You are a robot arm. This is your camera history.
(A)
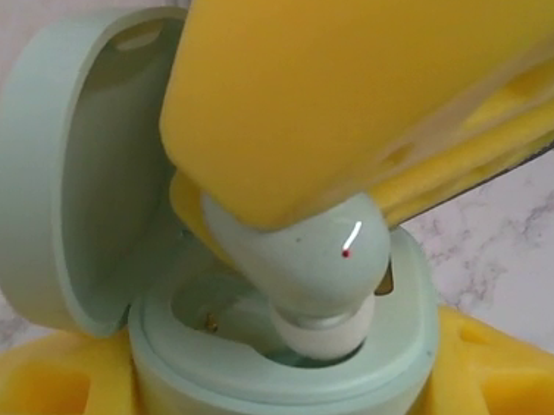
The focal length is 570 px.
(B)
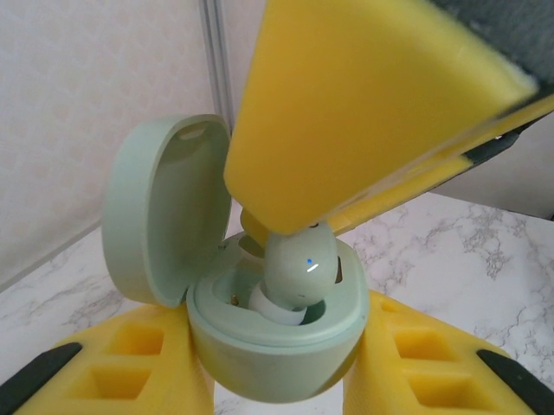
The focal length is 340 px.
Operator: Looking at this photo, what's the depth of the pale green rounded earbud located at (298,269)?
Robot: 60 millimetres
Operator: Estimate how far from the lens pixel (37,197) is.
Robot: 519 millimetres
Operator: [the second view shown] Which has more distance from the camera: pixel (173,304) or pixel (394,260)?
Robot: pixel (394,260)
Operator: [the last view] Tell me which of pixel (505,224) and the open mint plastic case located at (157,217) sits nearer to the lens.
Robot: the open mint plastic case located at (157,217)
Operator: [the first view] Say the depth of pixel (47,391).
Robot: 68 millimetres
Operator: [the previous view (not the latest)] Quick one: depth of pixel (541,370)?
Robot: 69 millimetres
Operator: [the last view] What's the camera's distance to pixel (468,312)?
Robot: 421 millimetres
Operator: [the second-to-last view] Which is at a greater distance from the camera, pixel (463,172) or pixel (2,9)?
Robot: pixel (2,9)
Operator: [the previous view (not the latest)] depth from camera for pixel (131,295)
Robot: 77 millimetres
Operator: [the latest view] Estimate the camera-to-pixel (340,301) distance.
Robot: 69 millimetres
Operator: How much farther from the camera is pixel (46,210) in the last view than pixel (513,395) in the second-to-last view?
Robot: 470 millimetres
